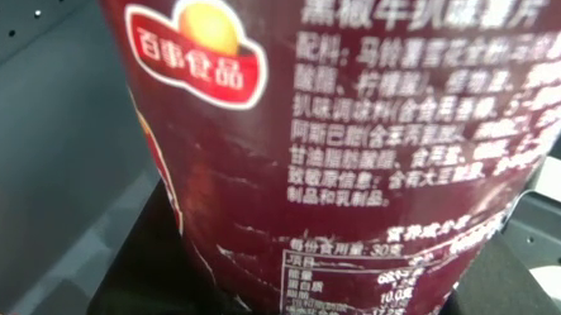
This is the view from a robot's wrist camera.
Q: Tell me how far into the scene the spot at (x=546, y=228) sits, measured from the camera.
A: 41.2 centimetres
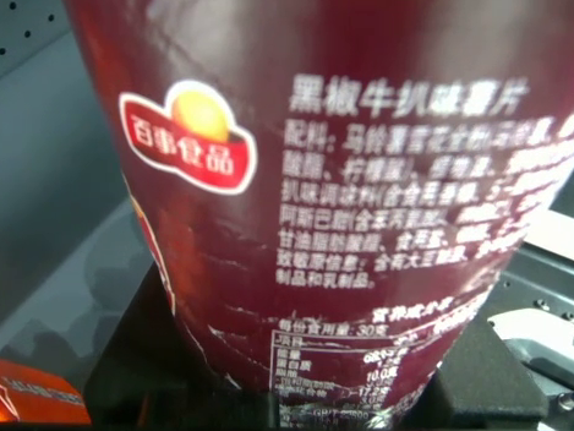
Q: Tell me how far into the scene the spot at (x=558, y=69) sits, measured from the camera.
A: 3.4 centimetres
